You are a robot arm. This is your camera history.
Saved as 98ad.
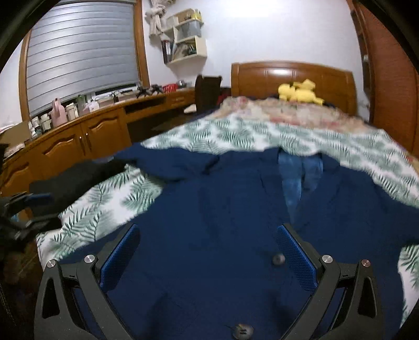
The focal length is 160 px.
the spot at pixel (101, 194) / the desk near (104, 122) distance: 0.9 m
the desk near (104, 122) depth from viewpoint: 0.9 m
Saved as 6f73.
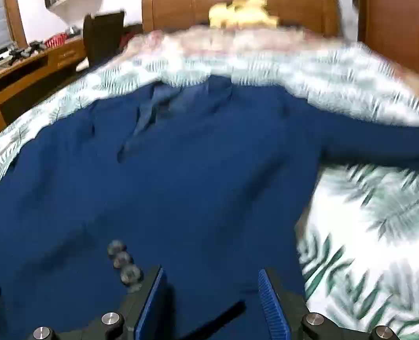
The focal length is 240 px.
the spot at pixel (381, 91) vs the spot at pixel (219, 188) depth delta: 0.2 m
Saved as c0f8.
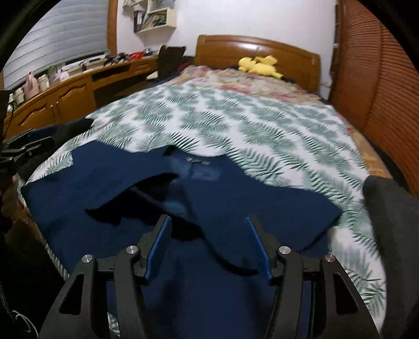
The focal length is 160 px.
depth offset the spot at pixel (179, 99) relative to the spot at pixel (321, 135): 0.3 m
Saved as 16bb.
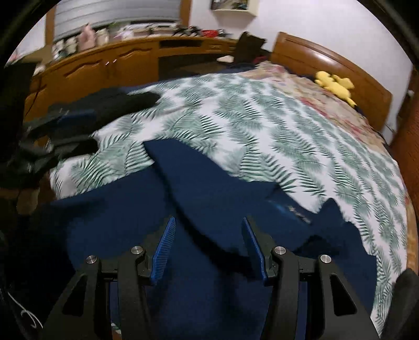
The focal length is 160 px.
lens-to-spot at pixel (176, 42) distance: 0.9 m
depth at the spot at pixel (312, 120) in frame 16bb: 0.6 m
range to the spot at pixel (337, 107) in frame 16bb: 0.9 m
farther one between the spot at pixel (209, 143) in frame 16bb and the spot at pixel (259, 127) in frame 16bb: the spot at pixel (259, 127) in frame 16bb
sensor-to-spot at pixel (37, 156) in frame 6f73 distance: 0.3 m
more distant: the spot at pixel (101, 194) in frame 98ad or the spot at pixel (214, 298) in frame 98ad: the spot at pixel (101, 194) in frame 98ad
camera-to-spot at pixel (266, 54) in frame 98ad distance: 1.3 m
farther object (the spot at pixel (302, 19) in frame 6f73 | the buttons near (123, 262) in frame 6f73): the spot at pixel (302, 19) in frame 6f73
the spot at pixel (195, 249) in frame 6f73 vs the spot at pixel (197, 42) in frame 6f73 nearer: the spot at pixel (195, 249) in frame 6f73
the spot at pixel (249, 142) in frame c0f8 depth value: 0.5 m
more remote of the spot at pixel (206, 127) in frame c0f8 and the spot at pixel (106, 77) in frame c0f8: the spot at pixel (106, 77) in frame c0f8
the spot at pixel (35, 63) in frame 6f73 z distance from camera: 1.2 m
